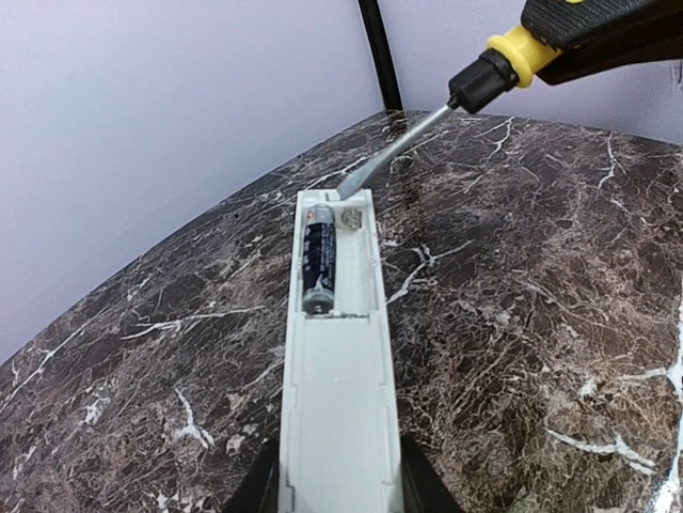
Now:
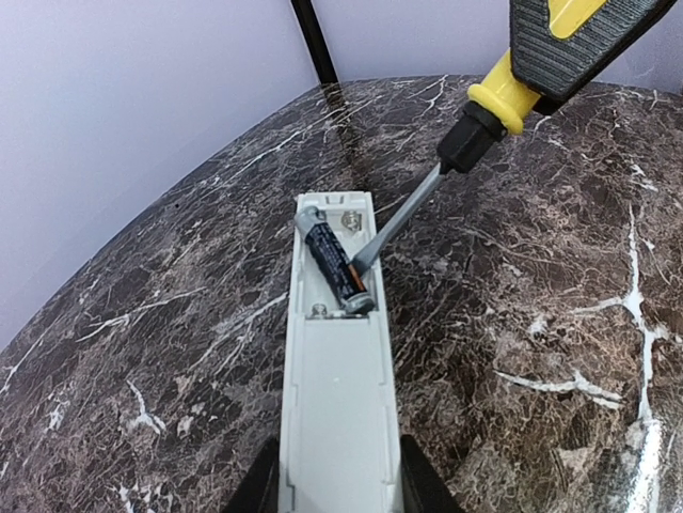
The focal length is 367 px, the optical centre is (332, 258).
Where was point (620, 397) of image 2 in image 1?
[654, 464]
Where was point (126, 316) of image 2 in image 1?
[178, 322]
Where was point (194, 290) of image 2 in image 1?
[253, 307]
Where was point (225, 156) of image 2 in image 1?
[288, 172]
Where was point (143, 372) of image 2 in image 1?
[193, 383]
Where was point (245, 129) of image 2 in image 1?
[309, 146]
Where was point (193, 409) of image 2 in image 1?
[245, 429]
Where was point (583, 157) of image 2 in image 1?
[642, 222]
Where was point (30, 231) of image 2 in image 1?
[83, 219]
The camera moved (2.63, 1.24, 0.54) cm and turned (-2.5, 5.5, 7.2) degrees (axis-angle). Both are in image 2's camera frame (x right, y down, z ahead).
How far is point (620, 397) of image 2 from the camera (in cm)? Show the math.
Match in image 1: (654, 464)
Lens distortion: too large to triangulate
Estimated depth ≈ 13.5 cm
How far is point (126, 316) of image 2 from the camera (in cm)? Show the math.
Match in image 1: (178, 322)
Lens distortion: too large to triangulate
Estimated depth ≈ 31.7 cm
